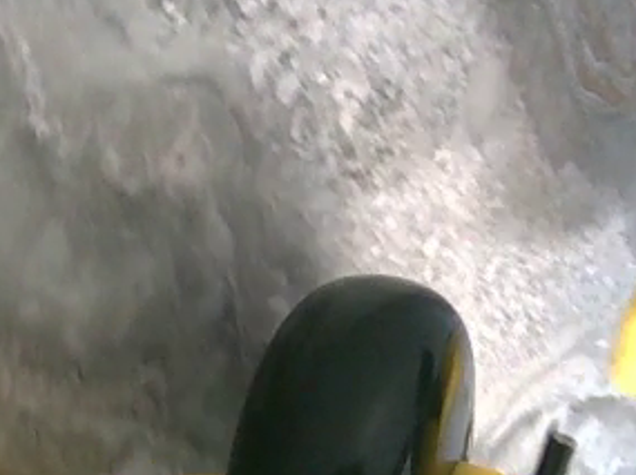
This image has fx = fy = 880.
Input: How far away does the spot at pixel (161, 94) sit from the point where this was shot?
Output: Approximately 3.7 in.
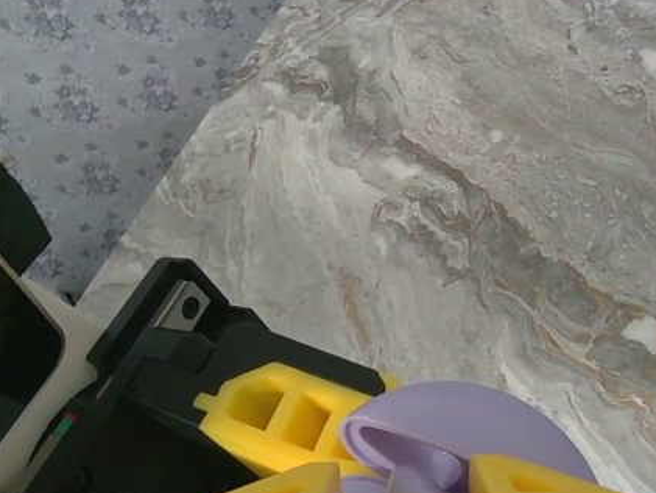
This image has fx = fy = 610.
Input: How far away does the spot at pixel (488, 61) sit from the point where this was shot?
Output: Approximately 18.3 in.
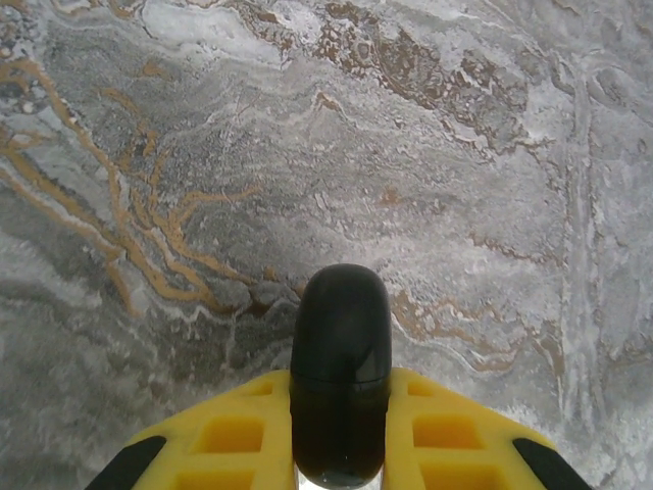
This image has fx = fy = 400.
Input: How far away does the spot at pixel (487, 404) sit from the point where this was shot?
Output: Approximately 6.5 in.
